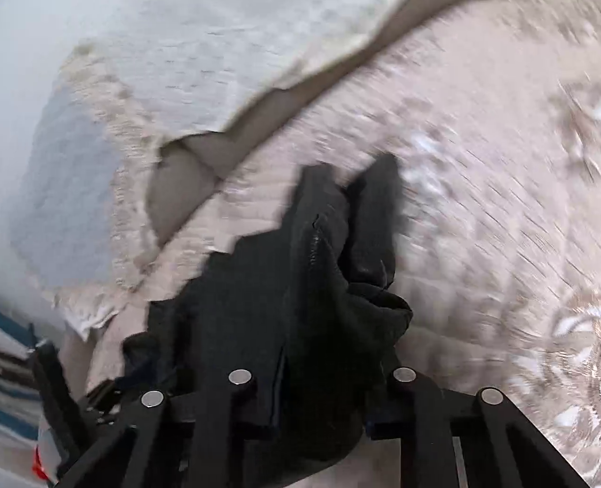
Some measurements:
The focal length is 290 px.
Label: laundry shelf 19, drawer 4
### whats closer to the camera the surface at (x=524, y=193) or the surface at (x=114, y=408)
That would be the surface at (x=524, y=193).

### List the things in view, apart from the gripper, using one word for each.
Fabric, quilt, pillow

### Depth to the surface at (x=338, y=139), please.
Estimated at 35.6 cm.

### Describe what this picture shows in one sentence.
A black gripper is at a bunched-up piece of black fabric on a bed with a pale, floral quilted cover and a pillow.

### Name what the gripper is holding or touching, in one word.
Fabric

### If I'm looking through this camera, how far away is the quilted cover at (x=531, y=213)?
About 14.2 cm from the camera.

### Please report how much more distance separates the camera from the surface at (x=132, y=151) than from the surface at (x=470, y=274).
The surface at (x=132, y=151) sits 35.5 cm further back.

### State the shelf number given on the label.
The label gives shelf number 19.

